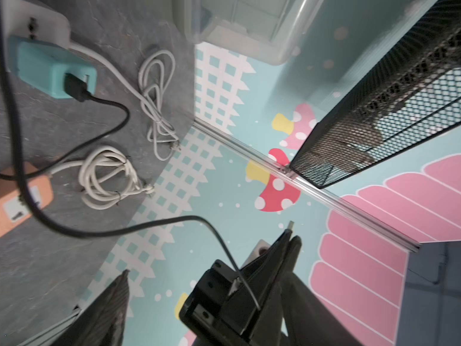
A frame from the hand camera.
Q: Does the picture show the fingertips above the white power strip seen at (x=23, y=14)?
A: no
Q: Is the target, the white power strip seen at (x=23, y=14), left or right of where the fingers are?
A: left
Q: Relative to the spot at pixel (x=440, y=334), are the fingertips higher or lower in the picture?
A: higher
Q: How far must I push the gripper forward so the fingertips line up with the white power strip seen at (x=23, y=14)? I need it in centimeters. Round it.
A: 12
